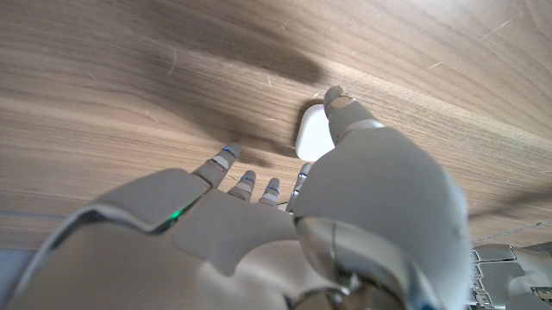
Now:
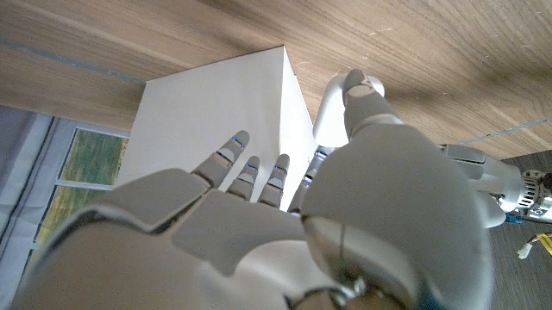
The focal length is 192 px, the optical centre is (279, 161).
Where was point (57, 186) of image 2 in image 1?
out of view
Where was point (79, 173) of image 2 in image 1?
out of view
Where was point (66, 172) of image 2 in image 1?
out of view
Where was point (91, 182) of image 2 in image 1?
out of view
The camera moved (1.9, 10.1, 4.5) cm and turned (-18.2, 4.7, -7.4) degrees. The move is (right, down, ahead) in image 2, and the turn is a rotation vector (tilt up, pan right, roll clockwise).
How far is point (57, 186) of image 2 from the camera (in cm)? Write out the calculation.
Same point in image 1: out of view, so can't triangulate
Estimated depth ≈ 44.7 cm
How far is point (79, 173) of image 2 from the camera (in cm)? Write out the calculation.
Same point in image 1: out of view, so can't triangulate
Estimated depth ≈ 47.0 cm
